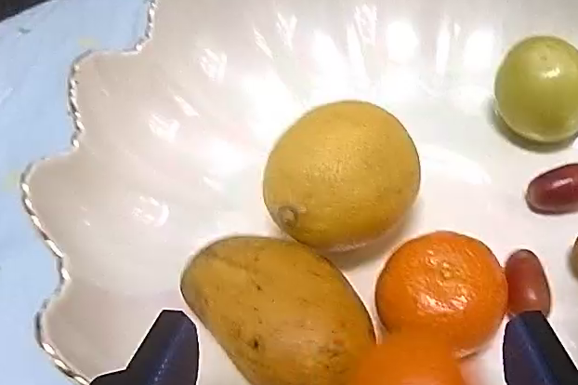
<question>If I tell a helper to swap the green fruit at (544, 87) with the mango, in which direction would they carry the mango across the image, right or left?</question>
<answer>Right.</answer>
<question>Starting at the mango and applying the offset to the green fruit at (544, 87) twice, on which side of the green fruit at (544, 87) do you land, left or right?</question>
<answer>Right.</answer>
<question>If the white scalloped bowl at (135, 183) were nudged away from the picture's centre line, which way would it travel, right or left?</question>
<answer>Left.</answer>
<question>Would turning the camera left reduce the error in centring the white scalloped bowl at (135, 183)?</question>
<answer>Yes.</answer>
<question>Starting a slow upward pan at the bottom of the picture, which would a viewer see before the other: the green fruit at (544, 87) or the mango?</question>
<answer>The mango.</answer>
